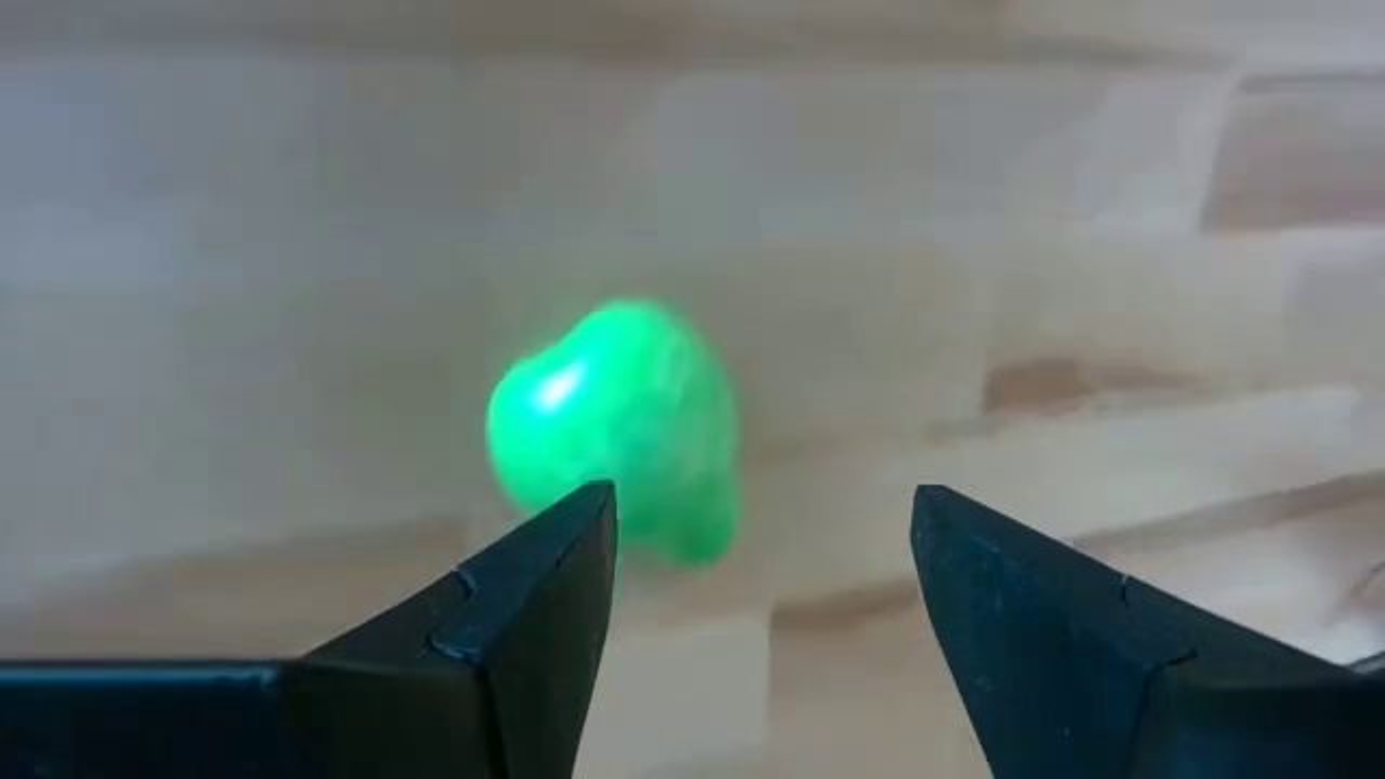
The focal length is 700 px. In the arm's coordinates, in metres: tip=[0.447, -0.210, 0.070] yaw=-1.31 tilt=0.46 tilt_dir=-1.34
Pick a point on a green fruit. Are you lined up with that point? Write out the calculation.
Green fruit: pixel (613, 407)
Spot straight below the gripper: (686, 451)
Error right in the picture ≈ -0.013 m
Error up in the picture ≈ 0.010 m
Picture right, in the arm's axes = (cos(yaw), sin(yaw)) = (cos(-1.31), sin(-1.31)) = (0.258, -0.966)
Picture up, in the arm's axes = (-sin(yaw), cos(yaw)) = (0.966, 0.258)
Move = error right × picture right + error up × picture up = -0.013 × (0.258, -0.966) + 0.010 × (0.966, 0.258) = (0.006, 0.015) m
New position = tip + move = (0.447, -0.210) + (0.006, 0.015) = (0.453, -0.195) m
Distance to move = √(0.006² + 0.015²) = 0.016 m
Lined up (within 0.02 m)? 0.016 < 0.02, so yes
